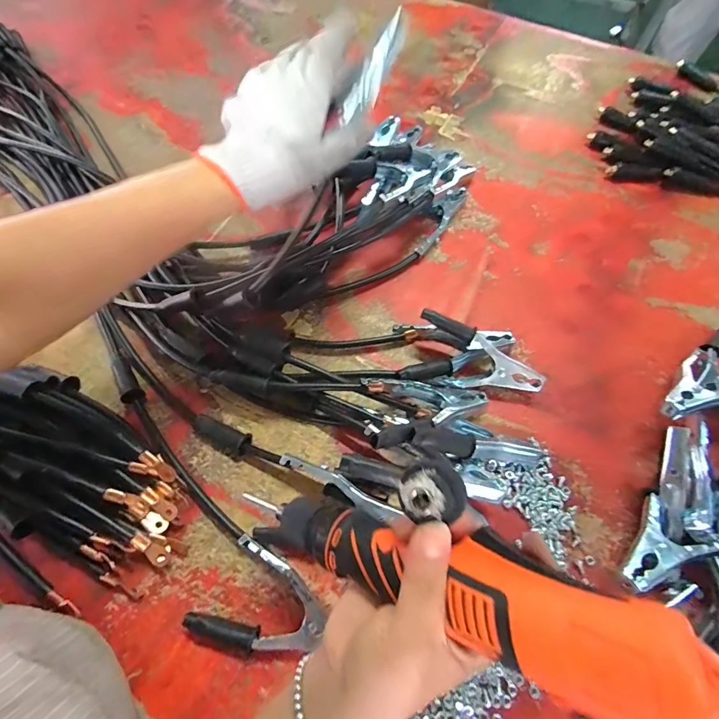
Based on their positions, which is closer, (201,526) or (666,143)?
(201,526)

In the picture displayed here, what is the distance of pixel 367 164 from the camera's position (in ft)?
1.559

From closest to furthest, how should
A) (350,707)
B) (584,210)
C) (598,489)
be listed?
(350,707) → (598,489) → (584,210)

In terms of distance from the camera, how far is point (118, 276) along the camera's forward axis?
292 millimetres

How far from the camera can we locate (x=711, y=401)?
15.14 inches

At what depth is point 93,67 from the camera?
0.726 m

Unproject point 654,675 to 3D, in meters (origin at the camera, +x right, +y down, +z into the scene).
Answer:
(0.102, 0.109, 0.136)

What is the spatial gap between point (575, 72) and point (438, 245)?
0.541 metres

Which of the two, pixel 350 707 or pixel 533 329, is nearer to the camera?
pixel 350 707

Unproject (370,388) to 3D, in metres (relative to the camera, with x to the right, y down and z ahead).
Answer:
(0.011, 0.029, 0.399)

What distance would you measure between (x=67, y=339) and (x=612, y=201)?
0.762 m

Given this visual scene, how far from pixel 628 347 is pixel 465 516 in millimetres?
393

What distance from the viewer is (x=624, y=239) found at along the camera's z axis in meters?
0.556

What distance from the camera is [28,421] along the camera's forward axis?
1.236ft

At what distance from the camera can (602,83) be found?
0.735m

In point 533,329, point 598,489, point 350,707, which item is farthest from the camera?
point 533,329

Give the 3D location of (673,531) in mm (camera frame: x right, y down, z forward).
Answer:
(275, 151, 345)

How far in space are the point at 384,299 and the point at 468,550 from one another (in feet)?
1.140

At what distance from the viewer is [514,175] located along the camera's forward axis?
2.005 feet

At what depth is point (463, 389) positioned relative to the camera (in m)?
0.427

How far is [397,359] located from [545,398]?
169 mm

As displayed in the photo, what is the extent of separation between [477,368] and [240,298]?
27.1 cm

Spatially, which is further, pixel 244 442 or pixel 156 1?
pixel 156 1
